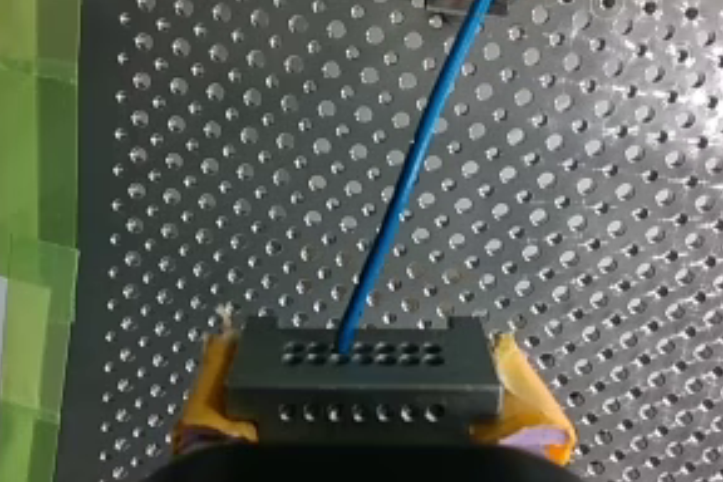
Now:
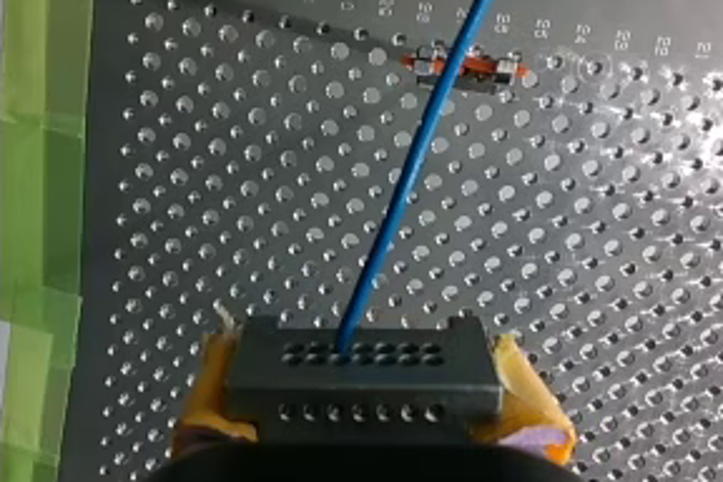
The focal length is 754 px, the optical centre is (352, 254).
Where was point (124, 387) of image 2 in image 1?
[124, 343]
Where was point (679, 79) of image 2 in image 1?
[694, 13]
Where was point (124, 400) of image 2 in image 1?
[125, 355]
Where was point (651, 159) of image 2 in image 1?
[664, 98]
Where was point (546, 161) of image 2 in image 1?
[555, 103]
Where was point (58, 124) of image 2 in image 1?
[51, 70]
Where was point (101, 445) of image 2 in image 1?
[103, 402]
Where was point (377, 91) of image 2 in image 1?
[381, 30]
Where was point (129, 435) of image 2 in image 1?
[131, 391]
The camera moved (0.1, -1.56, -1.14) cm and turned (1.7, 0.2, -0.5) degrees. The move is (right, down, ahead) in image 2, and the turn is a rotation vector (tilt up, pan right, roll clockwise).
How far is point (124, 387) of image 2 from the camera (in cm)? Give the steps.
In image 1: (124, 343)
Lens distortion: small
Corrected for the turn = (124, 343) rotated by (-1.7, -0.2, 0.5) degrees = (119, 364)
Shift in y = 364 - 387 = -23 px
Pixels from centre = 364 - 254 = 110 px
Depth = (focal length * move down - pixels from centre * move ahead) / shift = (754 * (-1.56) - 110 * (-1.14)) / (-23) = (-1176.24 - (-125.4)) / (-23) = -1050.84 / (-23) = 45.7 cm
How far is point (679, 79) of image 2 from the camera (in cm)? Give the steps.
In image 1: (694, 13)
Lens distortion: small
Corrected for the turn = (694, 13) rotated by (-1.7, -0.2, 0.5) degrees = (690, 41)
Shift in y = 41 - 79 = -38 px
Pixels from centre = 41 - 254 = -213 px
Depth = (focal length * move down - pixels from centre * move ahead) / shift = (754 * (-1.56) - (-213) * (-1.14)) / (-38) = (-1176.24 - 242.82) / (-38) = -1419.06 / (-38) = 37.3 cm
